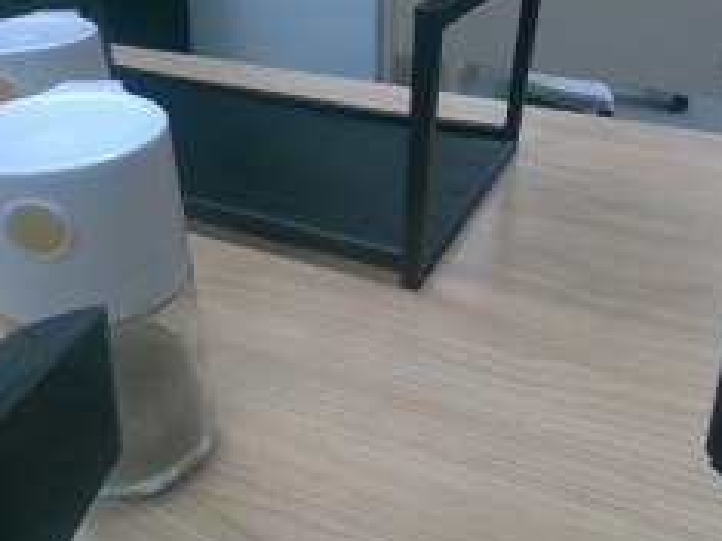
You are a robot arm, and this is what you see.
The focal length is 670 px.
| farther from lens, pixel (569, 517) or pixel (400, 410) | Pixel (400, 410) |
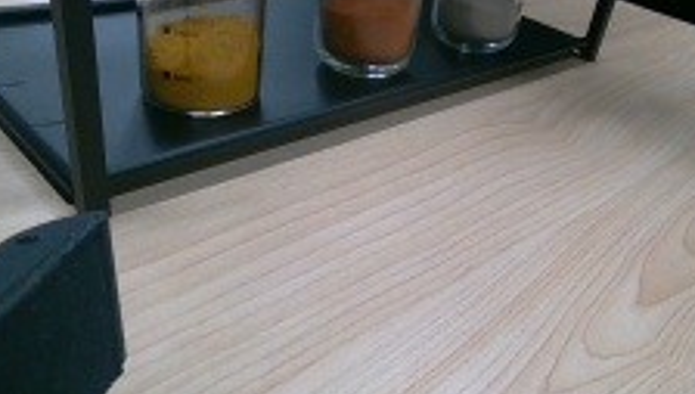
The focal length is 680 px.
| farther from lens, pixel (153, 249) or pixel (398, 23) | Pixel (398, 23) |
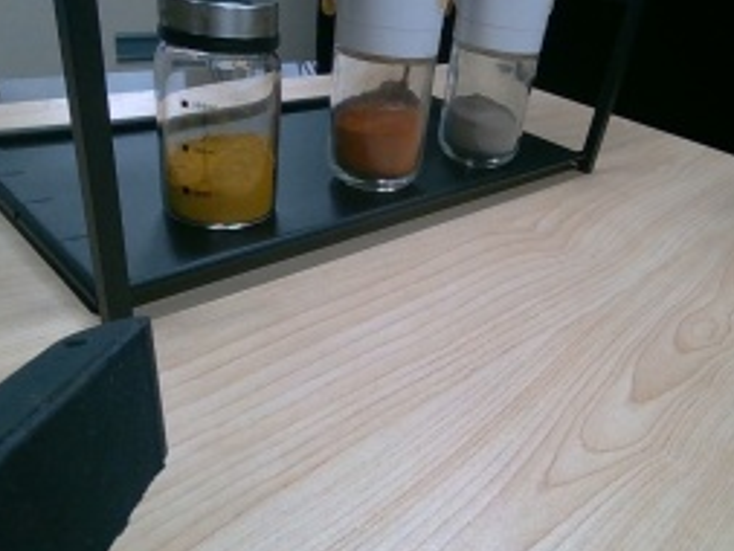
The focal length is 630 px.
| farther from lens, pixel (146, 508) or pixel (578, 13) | Pixel (578, 13) |
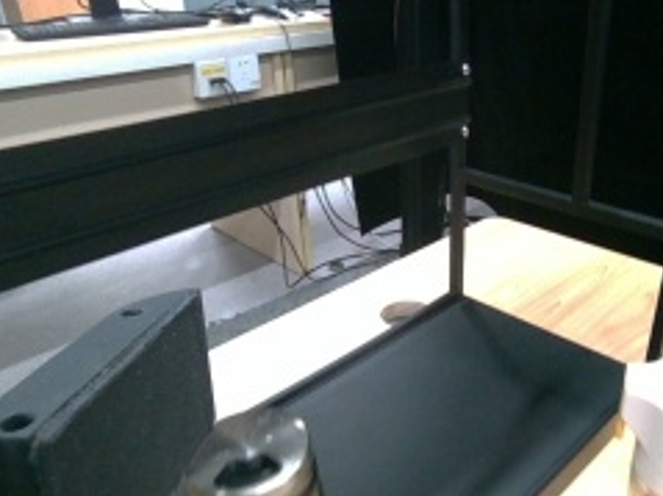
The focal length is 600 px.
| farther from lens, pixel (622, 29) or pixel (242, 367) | Pixel (622, 29) |
